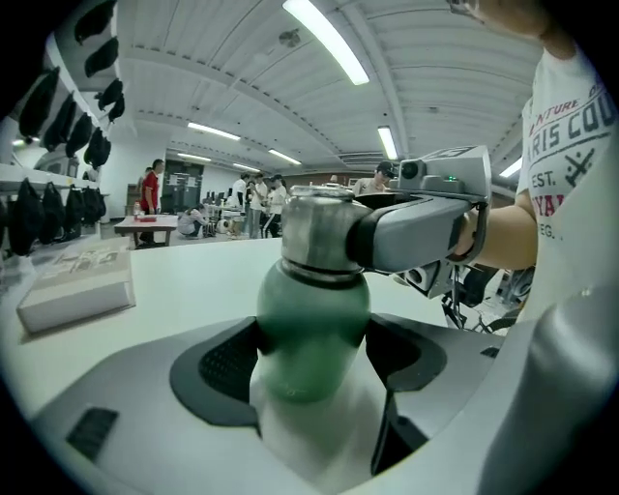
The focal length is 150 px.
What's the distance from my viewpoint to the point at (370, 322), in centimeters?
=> Roughly 9.5 cm.
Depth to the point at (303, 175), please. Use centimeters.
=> Somewhere near 483.8 cm.
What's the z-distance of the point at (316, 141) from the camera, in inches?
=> It's 120.9 in away.
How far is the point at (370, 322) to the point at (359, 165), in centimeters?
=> I'd say 487.7 cm.
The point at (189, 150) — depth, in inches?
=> It's 142.8 in away.
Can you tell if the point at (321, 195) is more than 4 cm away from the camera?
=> Yes
